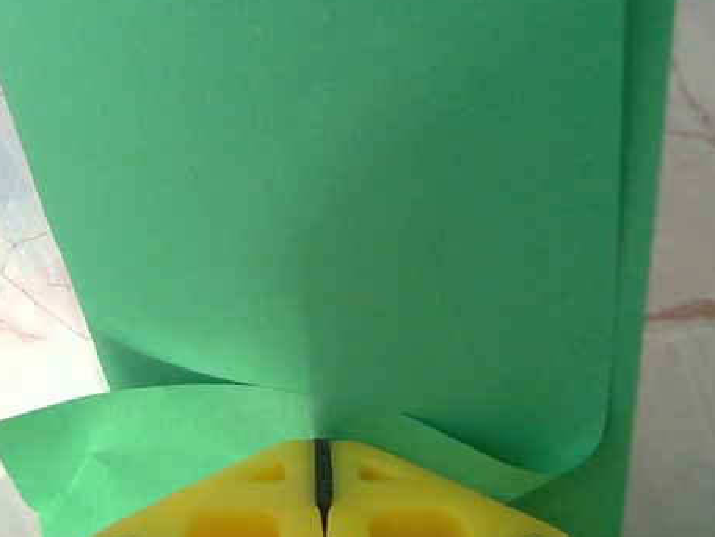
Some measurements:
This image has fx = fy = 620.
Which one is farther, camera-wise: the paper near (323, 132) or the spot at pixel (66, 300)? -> The spot at pixel (66, 300)
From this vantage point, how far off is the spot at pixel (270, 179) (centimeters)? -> 7.8 cm
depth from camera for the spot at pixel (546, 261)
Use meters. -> 0.063 m
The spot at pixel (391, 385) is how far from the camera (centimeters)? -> 8.3 cm
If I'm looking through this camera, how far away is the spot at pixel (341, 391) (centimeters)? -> 8.8 cm
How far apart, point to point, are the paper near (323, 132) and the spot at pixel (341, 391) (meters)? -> 0.038 m
